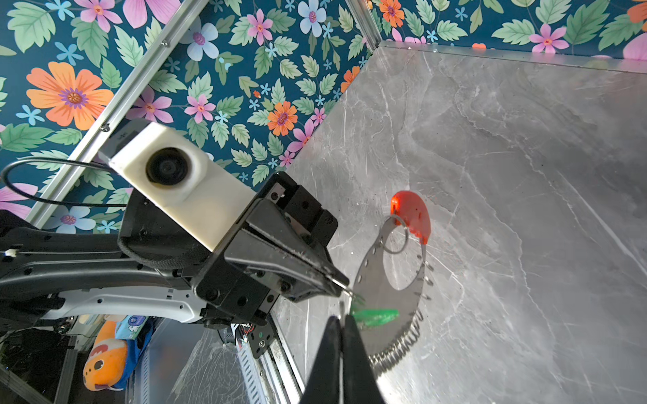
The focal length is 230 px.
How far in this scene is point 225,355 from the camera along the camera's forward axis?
582mm

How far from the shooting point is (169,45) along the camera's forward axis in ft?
1.64

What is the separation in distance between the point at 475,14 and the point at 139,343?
1267 millimetres

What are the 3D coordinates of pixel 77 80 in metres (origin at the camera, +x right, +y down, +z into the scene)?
(-0.488, -0.227, 0.491)

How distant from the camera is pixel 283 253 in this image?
133 mm

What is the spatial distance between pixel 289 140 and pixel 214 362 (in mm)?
615

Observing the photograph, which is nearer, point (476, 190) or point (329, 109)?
point (476, 190)

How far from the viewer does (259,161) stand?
762 mm

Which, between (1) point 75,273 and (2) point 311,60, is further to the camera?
(2) point 311,60

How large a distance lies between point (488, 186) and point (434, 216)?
0.10 m

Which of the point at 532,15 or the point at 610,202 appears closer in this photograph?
the point at 610,202

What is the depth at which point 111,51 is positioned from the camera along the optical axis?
492mm

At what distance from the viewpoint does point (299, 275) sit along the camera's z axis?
12.2 cm

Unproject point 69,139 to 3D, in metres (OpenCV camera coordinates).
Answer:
(-0.537, -0.125, 0.528)

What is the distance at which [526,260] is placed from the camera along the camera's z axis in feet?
0.99

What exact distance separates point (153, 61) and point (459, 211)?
67.3 centimetres

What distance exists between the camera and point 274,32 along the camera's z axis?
2.005ft
